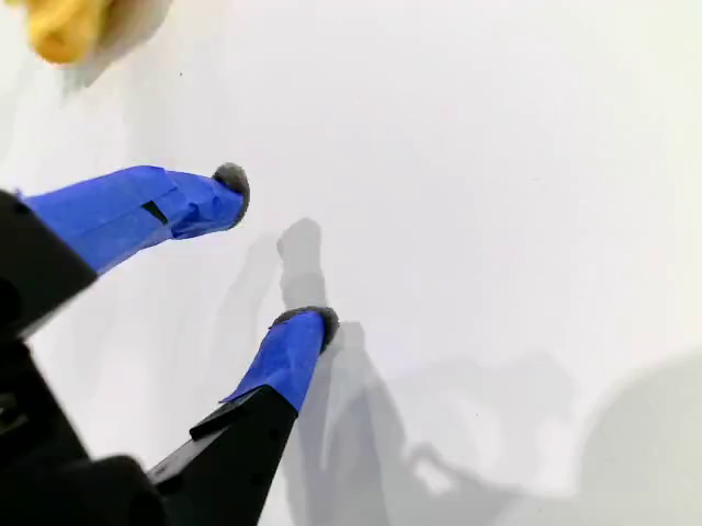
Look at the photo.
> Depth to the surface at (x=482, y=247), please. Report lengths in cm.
The camera is 14.4 cm from the surface at (x=482, y=247).
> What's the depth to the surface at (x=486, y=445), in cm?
Estimated at 14.0 cm.
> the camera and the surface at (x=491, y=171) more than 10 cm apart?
yes
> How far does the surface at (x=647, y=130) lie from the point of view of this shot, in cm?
Somewhere near 12.7 cm.
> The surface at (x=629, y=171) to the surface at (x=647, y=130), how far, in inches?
Around 0.4 in.
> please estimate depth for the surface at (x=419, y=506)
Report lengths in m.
I'd say 0.147 m.
